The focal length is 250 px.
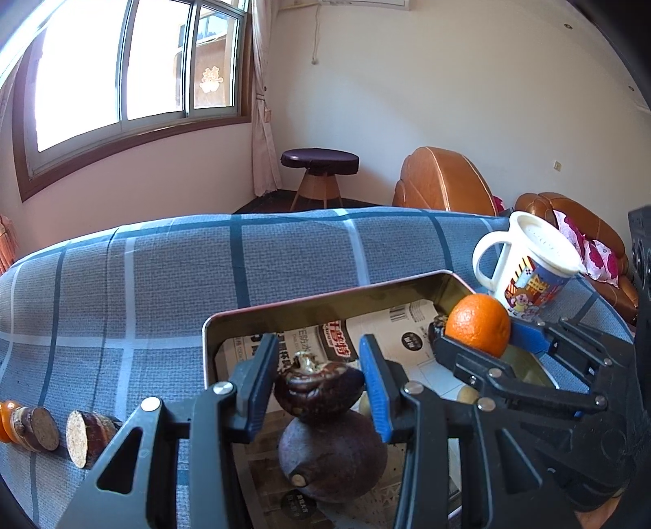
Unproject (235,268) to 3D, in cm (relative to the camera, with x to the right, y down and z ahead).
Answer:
(-6.9, -0.8, 19.8)

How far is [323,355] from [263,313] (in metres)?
0.055

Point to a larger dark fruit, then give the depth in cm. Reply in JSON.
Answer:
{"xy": [332, 460], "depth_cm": 8.0}

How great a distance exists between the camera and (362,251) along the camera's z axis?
0.731 ft

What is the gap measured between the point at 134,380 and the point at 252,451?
0.339 feet

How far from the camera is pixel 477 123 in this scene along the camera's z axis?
157.0 cm

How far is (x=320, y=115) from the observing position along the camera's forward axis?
1.920 metres

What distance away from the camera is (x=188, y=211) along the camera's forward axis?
4.691ft

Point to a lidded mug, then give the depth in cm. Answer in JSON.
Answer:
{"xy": [525, 269], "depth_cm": 17.6}

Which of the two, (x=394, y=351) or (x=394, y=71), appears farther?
(x=394, y=71)

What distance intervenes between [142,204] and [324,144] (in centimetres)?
167.7

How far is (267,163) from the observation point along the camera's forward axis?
2037mm

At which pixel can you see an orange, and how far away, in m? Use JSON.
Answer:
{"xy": [478, 326], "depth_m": 0.116}

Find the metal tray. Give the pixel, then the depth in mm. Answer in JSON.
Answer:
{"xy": [212, 326], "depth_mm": 137}

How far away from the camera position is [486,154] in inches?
67.26

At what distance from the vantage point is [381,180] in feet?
7.125

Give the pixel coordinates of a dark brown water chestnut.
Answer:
(317, 391)

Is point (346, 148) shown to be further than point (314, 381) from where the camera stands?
Yes

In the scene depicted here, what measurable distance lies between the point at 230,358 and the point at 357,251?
5.47 inches

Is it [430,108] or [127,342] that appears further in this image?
[430,108]

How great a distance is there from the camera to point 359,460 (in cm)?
8.2

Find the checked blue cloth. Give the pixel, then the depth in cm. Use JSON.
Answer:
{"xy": [163, 277], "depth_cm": 18.3}

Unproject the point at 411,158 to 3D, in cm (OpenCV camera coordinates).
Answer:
(64.1, -82.6, 149.2)
